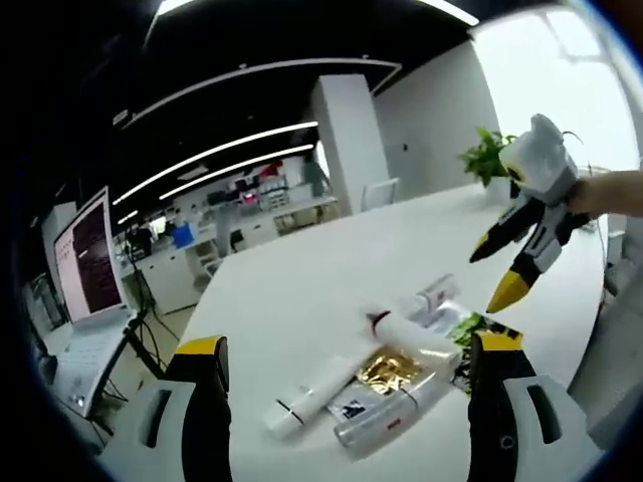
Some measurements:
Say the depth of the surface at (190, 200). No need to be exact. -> The surface at (190, 200) sits about 4.2 m away.
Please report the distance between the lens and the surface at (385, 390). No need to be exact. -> 0.2 m from the camera.
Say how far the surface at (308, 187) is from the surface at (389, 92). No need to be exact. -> I'd say 2.0 m.
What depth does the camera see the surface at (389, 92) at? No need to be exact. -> Roughly 2.6 m.
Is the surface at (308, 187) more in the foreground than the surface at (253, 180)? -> yes
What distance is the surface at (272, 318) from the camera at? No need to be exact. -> It's roughly 0.4 m from the lens.
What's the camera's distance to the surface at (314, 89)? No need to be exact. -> It's 2.3 m away.
